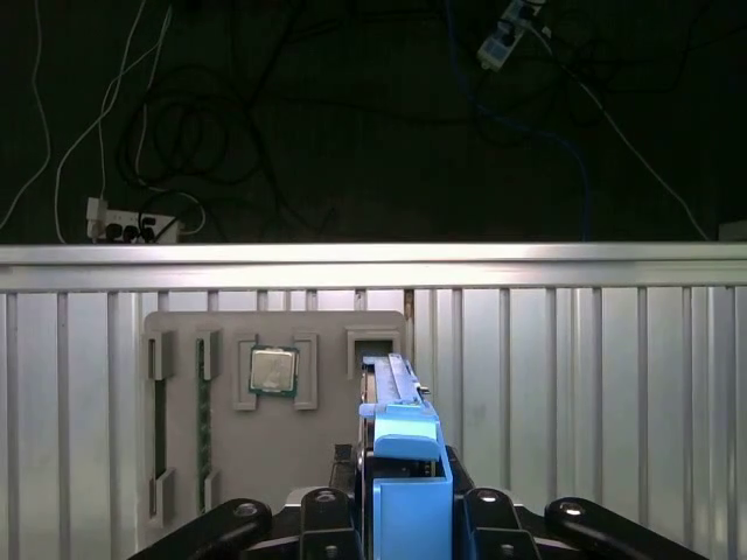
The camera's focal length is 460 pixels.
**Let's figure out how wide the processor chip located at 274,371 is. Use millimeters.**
36 mm

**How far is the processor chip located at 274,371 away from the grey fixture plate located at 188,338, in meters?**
0.073 m

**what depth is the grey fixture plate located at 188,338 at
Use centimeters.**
35.7 cm

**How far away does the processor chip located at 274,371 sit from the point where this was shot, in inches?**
13.9 in

